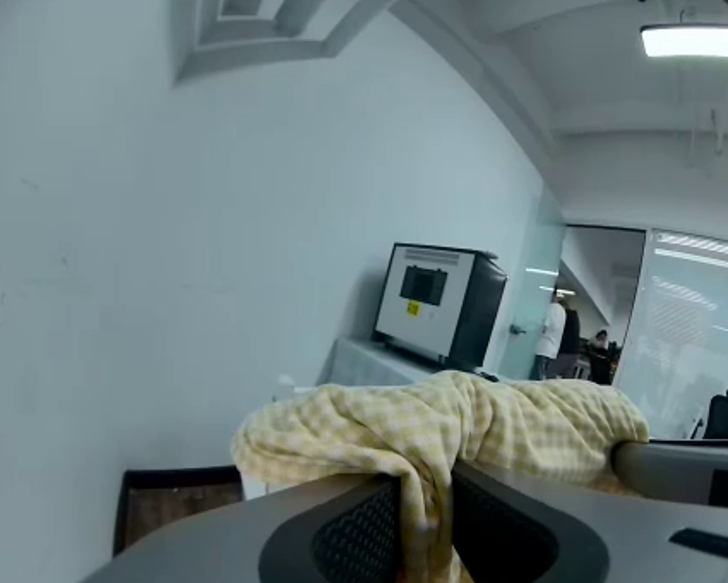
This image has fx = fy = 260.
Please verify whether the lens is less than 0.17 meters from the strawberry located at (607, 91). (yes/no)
Strawberry not found

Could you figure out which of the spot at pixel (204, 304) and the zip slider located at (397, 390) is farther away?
Can't see any zip slider

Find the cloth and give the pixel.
(447, 439)

